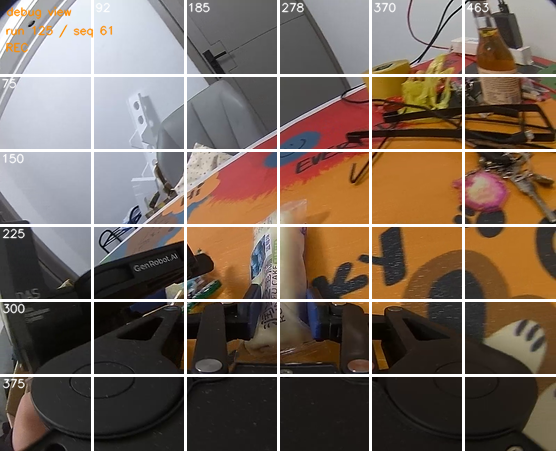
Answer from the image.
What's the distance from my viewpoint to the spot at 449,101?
Estimated at 23.2 cm.
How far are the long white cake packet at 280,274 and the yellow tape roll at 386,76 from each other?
About 32.5 cm.
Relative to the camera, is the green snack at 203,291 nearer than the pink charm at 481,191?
Nope
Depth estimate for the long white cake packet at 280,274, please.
Around 13.8 cm.
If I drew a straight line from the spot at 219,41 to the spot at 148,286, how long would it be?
The distance is about 190.1 cm.
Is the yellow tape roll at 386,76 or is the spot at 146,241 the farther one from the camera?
The spot at 146,241 is the farther one.
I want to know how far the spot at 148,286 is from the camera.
Roughly 14.0 cm.
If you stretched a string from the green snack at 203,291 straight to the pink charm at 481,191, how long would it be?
Just about 25.4 cm.
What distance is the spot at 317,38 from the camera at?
Estimated at 150.3 cm.
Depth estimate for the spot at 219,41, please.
About 142.7 cm from the camera.
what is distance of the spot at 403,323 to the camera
The spot at 403,323 sits about 7.9 cm away.
